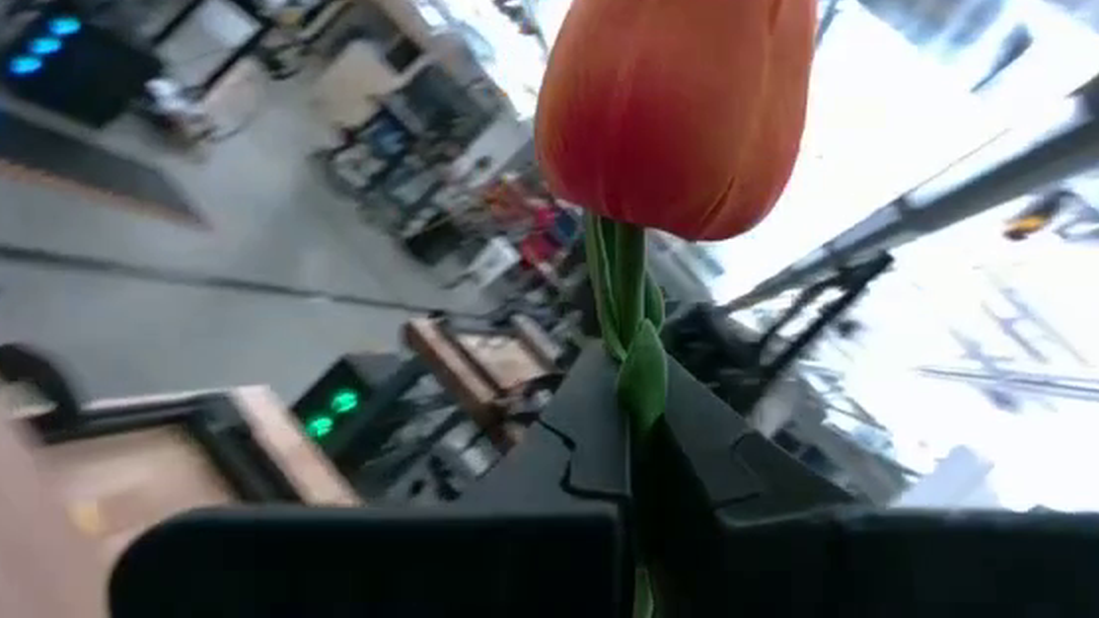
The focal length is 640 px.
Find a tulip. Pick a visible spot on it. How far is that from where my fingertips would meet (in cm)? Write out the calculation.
Where the fingertips would meet: at (633, 379), depth ≈ 11.0 cm
Tulip: at (685, 76), depth ≈ 7.8 cm
Ahead = object depth − fingertip depth = 7.8 − 11.0 = -3.2 cm
Right of the fingertips ≈ 0.4 cm
Down from the fingertips ≈ -4.3 cm
Total distance = √(ahead² + right² + down²) = √((-3.2)² + 0.4² + (-4.3)²) = 5.4 cm
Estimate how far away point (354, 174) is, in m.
5.87
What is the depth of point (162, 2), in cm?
343.6
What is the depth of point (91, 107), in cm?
316.1
